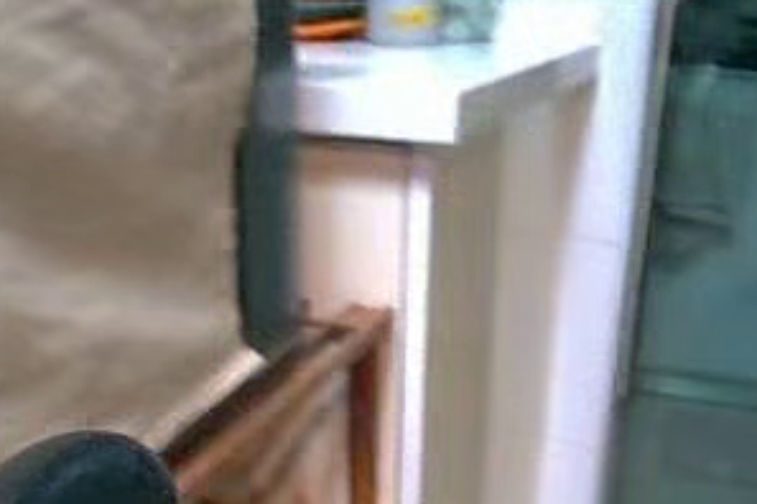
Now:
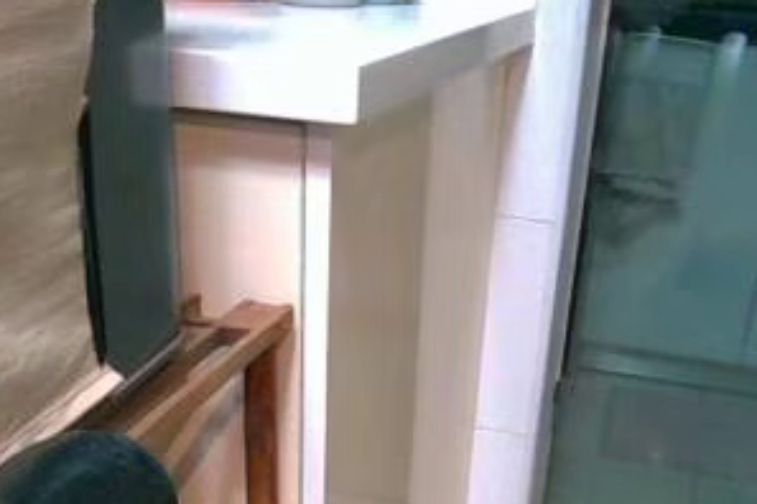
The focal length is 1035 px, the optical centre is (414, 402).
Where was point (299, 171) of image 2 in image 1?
[402, 188]
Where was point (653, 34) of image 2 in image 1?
[709, 67]
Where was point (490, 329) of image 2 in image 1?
[560, 345]
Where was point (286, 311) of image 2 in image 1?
[388, 314]
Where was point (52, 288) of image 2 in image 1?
[214, 278]
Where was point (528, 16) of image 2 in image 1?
[594, 51]
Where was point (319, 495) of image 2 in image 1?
[415, 485]
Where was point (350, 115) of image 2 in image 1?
[450, 136]
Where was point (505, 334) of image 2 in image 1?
[575, 350]
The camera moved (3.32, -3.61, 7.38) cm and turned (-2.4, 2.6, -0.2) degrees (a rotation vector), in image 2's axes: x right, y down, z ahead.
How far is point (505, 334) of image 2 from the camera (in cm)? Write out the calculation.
Match in image 1: (575, 350)
Lens distortion: small
With the camera's turn undone = (575, 350) rotated by (2.4, -2.6, 0.2) degrees = (528, 307)
Disparity in y = 307 - 334 = -27 px
Pixels from centre = 307 - 402 = -95 px
Depth = (focal length * move down - pixels from centre * move ahead) / disparity = (1035 * (-3.61) - (-95) * 7.38) / (-27) = (-3736.35 - (-701.1)) / (-27) = -3035.25 / (-27) = 112.4 cm
